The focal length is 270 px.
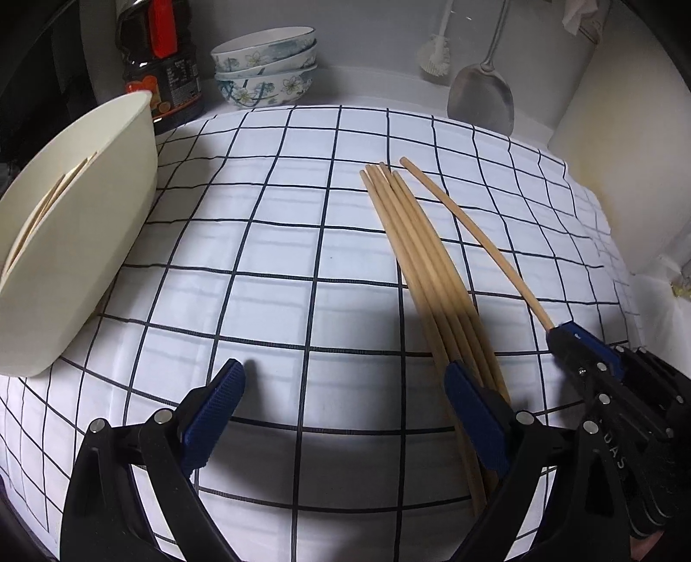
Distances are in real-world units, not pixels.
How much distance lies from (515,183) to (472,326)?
185 millimetres

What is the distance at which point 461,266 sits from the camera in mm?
158

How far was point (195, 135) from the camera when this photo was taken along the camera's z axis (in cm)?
20.6

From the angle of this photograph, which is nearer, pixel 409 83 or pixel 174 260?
pixel 174 260

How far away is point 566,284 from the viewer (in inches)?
6.29

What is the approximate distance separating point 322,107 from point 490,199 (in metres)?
0.182

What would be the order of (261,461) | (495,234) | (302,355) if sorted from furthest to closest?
(495,234) > (302,355) > (261,461)

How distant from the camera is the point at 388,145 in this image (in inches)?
8.34

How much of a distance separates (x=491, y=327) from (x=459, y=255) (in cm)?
5.2

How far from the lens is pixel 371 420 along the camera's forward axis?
0.110m

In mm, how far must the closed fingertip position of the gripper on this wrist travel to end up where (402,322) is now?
35

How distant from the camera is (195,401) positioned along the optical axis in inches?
2.92

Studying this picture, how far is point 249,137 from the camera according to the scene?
7.98 inches

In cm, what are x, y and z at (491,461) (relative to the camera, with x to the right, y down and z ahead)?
(4.7, 5.5, 6.2)

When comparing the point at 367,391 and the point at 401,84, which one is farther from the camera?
the point at 401,84

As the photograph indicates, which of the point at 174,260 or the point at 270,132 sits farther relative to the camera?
the point at 270,132

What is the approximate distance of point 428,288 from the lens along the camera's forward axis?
143 millimetres

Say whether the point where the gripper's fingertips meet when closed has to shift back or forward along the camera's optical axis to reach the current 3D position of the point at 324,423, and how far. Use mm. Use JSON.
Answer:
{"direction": "back", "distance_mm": 22}

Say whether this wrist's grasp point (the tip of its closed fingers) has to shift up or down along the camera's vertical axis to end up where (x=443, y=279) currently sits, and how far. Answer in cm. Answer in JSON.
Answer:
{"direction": "up", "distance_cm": 4.0}

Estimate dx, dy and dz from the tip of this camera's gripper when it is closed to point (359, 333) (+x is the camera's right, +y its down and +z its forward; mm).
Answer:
(7, -13, 1)

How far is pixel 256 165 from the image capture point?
0.629 feet

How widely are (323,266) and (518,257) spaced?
14.3 centimetres

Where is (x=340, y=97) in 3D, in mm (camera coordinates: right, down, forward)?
(-6, -259, 290)

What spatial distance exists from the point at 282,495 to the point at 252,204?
0.569 feet

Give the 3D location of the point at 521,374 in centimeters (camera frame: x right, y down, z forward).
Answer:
(10.4, 5.0, 12.5)

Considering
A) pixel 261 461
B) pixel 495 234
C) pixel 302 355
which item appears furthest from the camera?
pixel 495 234
